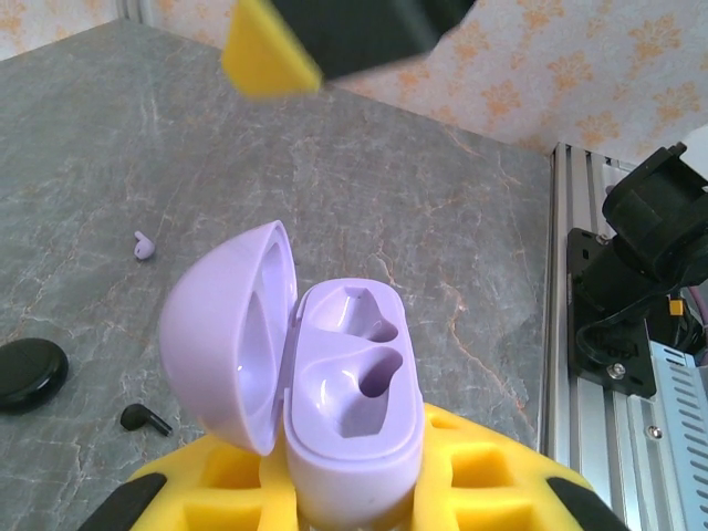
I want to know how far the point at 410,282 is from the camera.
The depth is 0.402 m.
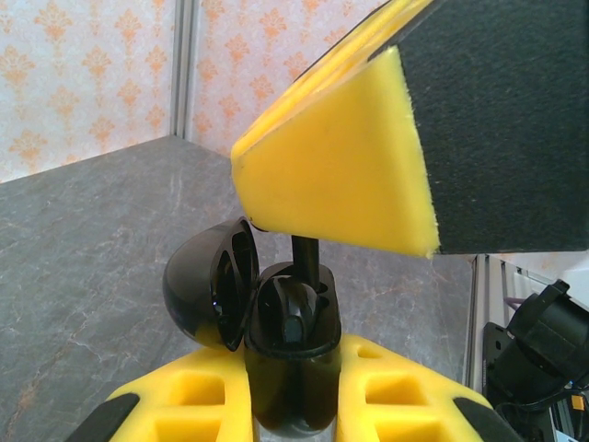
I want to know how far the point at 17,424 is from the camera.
The depth is 0.291 m.
